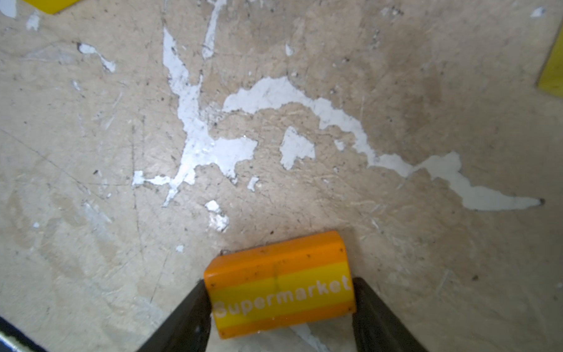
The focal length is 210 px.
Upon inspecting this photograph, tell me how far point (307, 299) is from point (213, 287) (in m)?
0.038

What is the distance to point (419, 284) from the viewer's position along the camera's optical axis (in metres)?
0.098

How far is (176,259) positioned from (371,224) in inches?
3.61

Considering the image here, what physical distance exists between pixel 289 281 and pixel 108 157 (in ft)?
0.314

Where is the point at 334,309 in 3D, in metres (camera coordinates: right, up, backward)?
(0.021, -0.049, -0.084)

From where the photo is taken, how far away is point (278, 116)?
0.091 meters

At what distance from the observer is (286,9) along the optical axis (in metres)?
0.087

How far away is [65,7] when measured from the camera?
0.089 m

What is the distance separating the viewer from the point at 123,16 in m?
0.089

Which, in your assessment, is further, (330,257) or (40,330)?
(40,330)

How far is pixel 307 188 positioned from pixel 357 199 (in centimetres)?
2.3

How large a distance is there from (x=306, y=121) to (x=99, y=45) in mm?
96

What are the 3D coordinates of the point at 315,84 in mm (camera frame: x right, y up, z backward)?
(14, 36, -89)

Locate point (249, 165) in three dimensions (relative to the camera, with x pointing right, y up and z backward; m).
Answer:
(-0.014, 0.004, -0.094)

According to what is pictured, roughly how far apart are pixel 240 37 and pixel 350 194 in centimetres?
7.9

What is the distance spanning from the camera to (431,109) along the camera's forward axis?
89 mm

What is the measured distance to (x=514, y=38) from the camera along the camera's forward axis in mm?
85

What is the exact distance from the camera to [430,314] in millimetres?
99

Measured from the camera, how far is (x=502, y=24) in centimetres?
8.5
